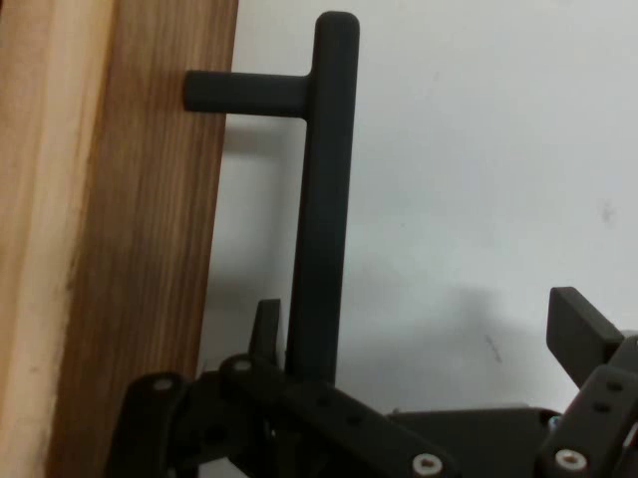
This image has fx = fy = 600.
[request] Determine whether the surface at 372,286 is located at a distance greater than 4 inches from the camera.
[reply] yep
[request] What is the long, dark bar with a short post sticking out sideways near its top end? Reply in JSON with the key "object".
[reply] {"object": "handle"}
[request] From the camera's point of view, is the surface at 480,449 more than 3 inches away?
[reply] yep
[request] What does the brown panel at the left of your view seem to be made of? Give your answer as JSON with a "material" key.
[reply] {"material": "wood"}
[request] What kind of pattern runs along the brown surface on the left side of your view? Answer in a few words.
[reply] Streaky wood grain
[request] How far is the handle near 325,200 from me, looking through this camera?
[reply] I'd estimate 6.7 inches.
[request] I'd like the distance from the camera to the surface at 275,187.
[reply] The camera is 9.4 inches from the surface at 275,187.
